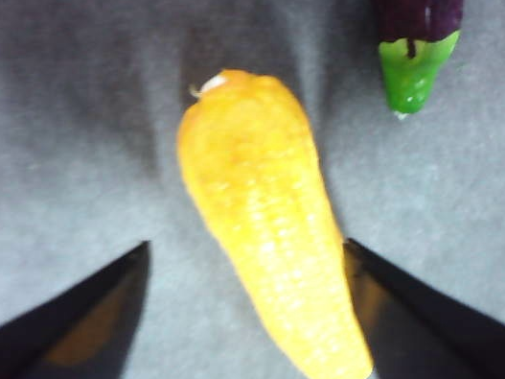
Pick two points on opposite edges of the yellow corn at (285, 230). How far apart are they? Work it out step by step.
True size ≈ 3.6 cm
Opposite edges: (224, 249), (332, 217)
Apparent size = √((332 − 224)² + (249 − 217)²) = 113 px
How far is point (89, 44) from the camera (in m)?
0.140
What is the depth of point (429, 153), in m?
0.180
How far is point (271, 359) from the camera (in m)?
0.195
